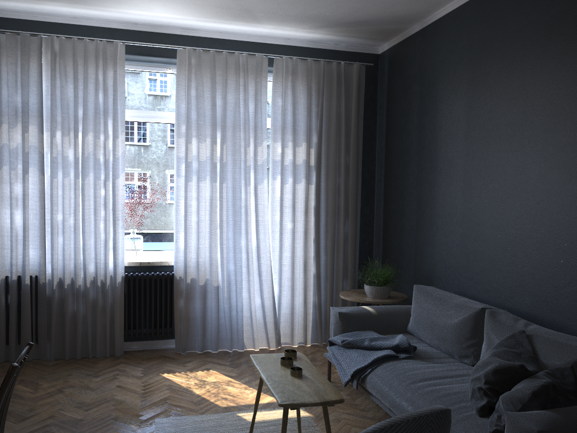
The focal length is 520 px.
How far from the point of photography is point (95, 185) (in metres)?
4.55

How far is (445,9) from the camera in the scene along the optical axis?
13.8 ft

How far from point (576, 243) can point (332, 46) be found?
10.5 feet

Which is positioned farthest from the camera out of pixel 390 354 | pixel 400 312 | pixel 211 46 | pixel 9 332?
pixel 211 46

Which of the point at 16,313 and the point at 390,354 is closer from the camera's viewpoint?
the point at 390,354

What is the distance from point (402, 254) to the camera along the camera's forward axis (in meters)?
4.88

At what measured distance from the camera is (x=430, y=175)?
4417 mm

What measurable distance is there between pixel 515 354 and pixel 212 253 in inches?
114

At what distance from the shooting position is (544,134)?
316 centimetres

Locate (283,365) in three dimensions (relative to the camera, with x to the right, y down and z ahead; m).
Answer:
(-0.03, 0.81, 2.80)

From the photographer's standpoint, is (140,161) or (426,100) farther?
(140,161)

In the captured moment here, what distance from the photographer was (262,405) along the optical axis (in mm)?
3634

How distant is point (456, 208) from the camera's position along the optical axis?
4041mm

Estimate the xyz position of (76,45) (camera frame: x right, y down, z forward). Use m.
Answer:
(-1.81, -1.46, 4.49)

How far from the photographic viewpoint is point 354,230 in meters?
5.20

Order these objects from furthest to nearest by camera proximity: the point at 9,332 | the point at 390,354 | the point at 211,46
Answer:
the point at 211,46
the point at 9,332
the point at 390,354

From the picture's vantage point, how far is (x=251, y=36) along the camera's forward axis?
504 cm

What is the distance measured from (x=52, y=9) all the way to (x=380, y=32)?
2.87m

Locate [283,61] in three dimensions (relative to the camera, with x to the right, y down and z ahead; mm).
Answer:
(-47, -1461, 4961)

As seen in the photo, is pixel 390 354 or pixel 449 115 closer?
pixel 390 354

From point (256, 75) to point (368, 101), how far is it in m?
1.25

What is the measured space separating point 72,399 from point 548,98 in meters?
3.72

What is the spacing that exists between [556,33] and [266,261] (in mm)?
2982
